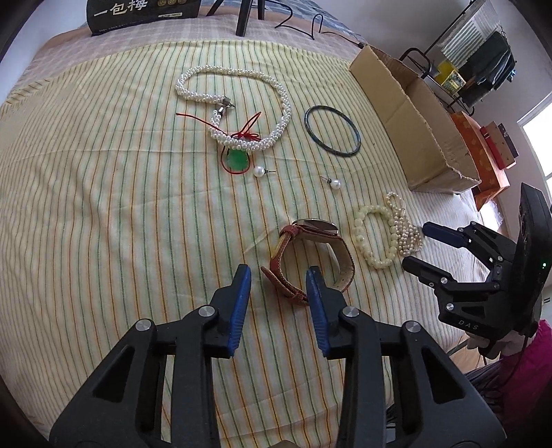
The spot at (429,128) further away than the spot at (220,328)?
yep

What's the range from the camera to the spot at (223,316)? In cm, please. Round it.
I'd estimate 7 centimeters.

So which is further, the spot at (352,172) or the spot at (177,195)?
The spot at (352,172), by depth.

Under 20 centimeters from the camera, the spot at (253,214)?
yep

From the camera's point of view, is the spot at (245,369) more than 22 centimeters away?
nope

Work out how far the spot at (352,172) is from the spot at (223,316). In cm, please. Round it.
They're about 17 centimeters apart.

